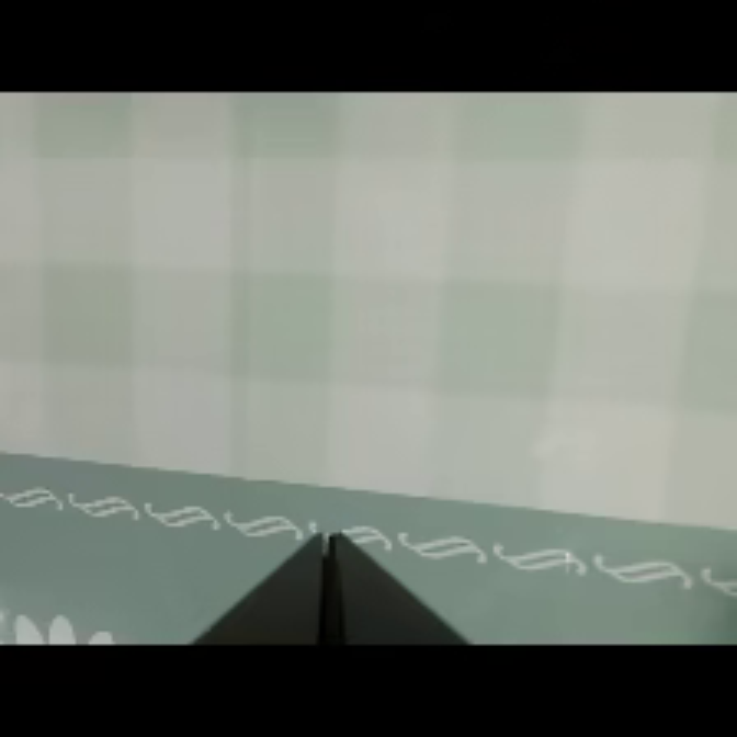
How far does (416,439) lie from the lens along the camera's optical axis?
297mm

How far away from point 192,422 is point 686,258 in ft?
0.649

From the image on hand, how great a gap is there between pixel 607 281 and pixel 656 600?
0.123 m

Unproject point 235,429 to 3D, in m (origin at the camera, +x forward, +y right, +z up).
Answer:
(0.315, -0.035, -0.008)

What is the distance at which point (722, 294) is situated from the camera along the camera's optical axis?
0.260 meters

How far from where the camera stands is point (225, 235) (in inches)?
11.75

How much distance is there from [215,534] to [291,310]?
10.4 centimetres

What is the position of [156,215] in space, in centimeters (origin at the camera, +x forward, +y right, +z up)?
(30.3, -6.6, 7.8)

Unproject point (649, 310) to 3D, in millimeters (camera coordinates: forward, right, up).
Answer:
(267, 117, 35)

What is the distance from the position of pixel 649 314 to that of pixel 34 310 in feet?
0.811

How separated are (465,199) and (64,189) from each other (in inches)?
6.41

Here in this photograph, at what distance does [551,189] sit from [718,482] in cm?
12.2

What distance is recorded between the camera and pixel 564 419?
0.282 m

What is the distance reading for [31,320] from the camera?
327mm

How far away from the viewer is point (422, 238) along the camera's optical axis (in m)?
0.281

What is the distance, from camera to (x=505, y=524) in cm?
29.6

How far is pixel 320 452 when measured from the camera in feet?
1.010

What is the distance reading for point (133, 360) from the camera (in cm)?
31.9
